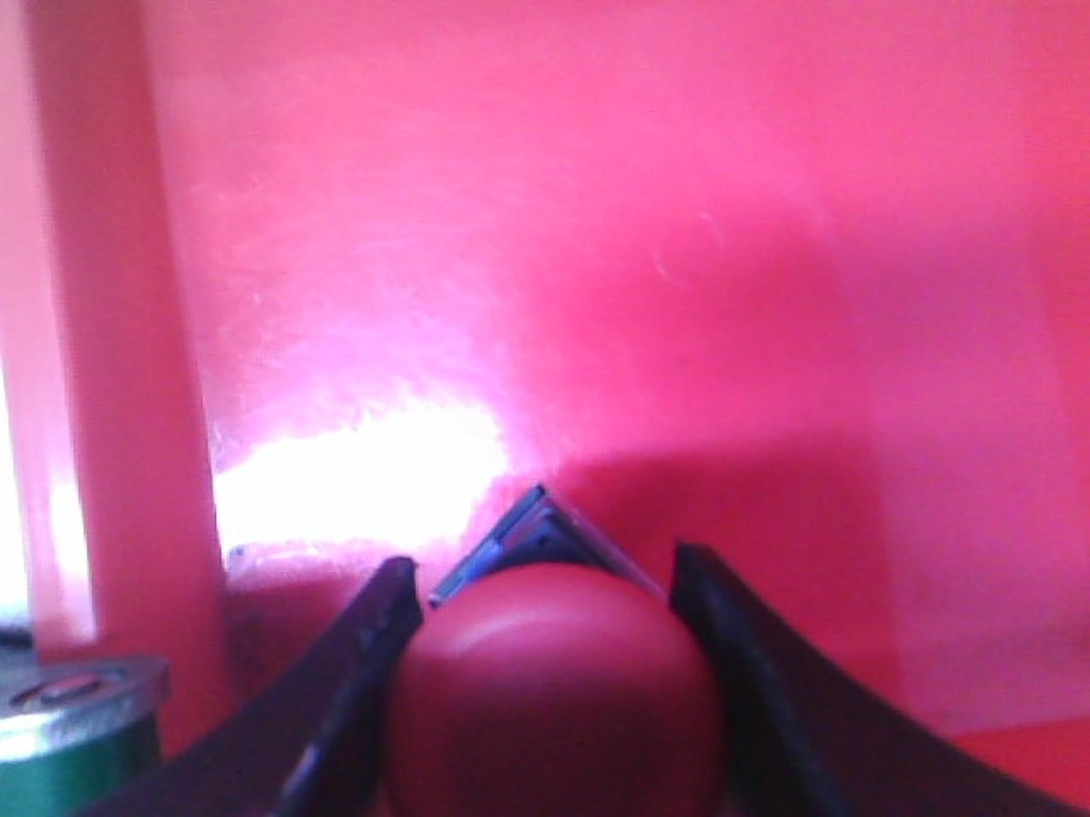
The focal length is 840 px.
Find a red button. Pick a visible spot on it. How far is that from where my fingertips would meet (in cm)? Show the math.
Where the fingertips would meet: pixel (561, 618), depth: about 11.7 cm
Red button: pixel (554, 690), depth: about 8.7 cm
Ahead = object depth - fingertip depth = 8.7 - 11.7 = -3.0 cm
Right of the fingertips: about -0.1 cm
Down from the fingertips: about -0.1 cm
Total distance = sqrt(ahead^2 + right^2 + down^2) = sqrt((-3.0)^2 + (-0.1)^2 + (-0.1)^2) = 3.0 cm
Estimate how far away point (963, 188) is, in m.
0.185
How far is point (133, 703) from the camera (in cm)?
13.0
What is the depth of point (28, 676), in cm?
13.5
